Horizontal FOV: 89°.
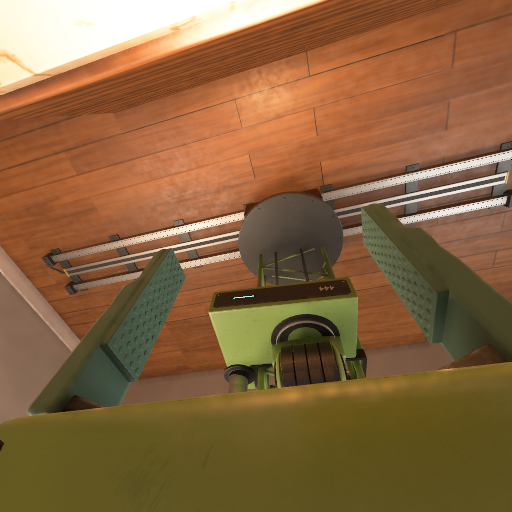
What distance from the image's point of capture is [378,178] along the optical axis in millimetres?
1296

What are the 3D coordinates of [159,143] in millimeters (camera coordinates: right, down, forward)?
(-470, -548, 1262)

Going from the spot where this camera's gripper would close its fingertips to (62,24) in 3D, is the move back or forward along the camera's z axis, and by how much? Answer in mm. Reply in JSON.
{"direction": "forward", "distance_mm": 325}

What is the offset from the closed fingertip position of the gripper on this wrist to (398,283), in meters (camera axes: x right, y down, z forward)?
(0.050, 0.017, -0.045)

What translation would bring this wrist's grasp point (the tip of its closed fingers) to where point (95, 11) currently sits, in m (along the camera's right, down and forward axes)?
(-0.290, -0.428, 0.314)

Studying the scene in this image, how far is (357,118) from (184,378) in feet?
7.09

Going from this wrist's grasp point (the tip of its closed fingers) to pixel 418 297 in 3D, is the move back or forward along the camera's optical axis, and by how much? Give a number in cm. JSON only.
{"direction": "back", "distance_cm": 6.3}

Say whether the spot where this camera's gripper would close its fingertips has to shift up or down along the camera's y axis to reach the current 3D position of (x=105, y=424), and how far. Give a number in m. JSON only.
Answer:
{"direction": "down", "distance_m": 0.038}

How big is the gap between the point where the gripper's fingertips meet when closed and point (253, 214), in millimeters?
1021

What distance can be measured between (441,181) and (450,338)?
5.082ft

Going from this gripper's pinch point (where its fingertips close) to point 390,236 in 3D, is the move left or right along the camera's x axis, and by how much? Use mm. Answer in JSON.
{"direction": "right", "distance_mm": 48}

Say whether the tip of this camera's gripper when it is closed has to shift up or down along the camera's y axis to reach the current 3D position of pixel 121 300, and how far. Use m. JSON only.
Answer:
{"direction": "down", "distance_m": 0.025}

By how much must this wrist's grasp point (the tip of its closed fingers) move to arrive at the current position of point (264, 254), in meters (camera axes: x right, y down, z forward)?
(0.036, -0.001, 1.107)

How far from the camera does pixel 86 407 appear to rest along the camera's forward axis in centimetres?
7.2

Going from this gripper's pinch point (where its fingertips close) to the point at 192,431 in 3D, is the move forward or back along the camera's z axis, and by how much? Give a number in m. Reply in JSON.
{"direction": "back", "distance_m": 0.102}

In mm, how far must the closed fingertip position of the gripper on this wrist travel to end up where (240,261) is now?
1445

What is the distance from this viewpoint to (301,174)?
1308 mm

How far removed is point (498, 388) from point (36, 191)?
188.5 cm

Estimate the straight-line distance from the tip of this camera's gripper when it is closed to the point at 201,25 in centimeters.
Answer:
57.7

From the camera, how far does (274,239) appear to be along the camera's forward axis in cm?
121.0
